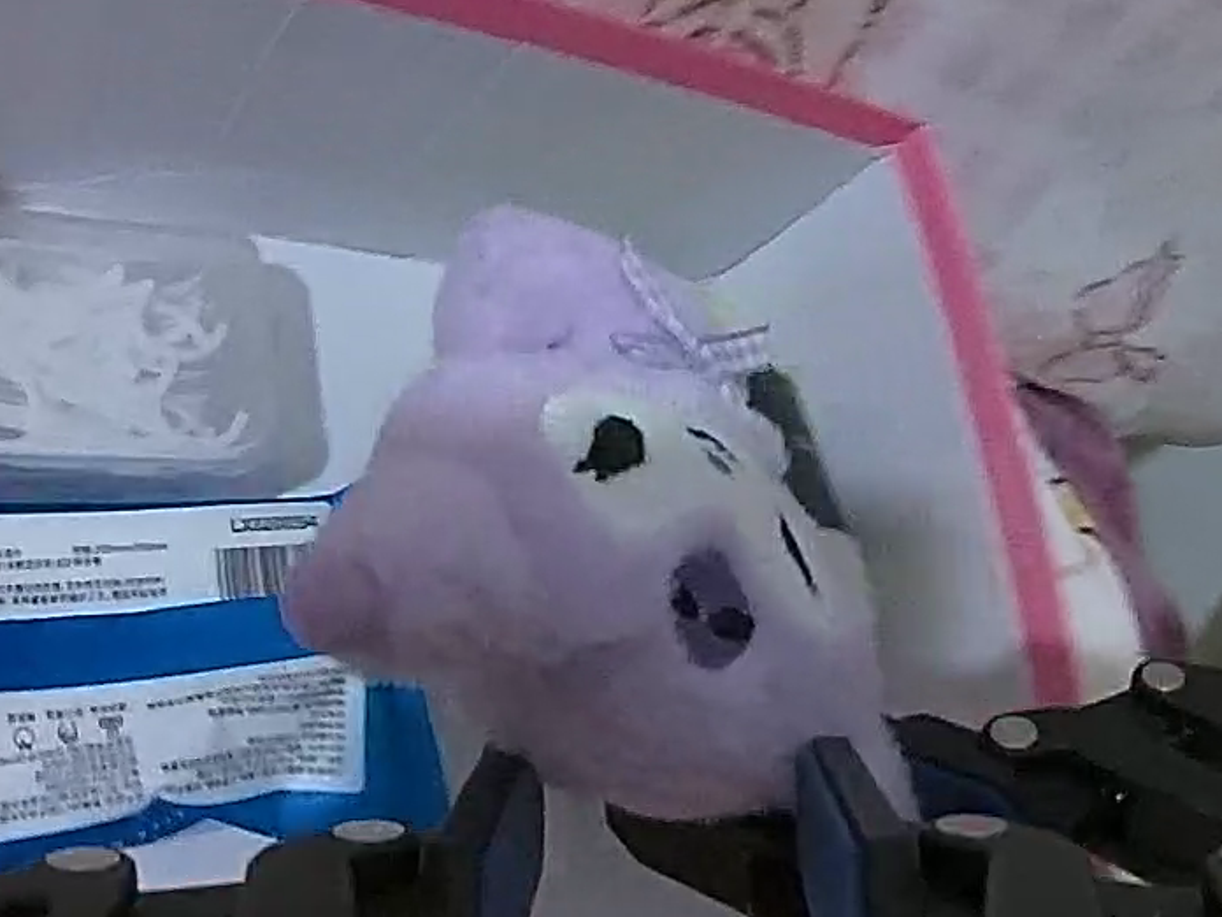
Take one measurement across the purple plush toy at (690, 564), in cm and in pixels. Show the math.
Physical size ~ 6.7 cm
Edge pixels: (391, 414), (876, 657)
Size in the image = sqrt((876 - 391)**2 + (657 - 414)**2) = 542 px
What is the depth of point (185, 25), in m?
0.238
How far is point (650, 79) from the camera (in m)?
0.287
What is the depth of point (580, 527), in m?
0.143
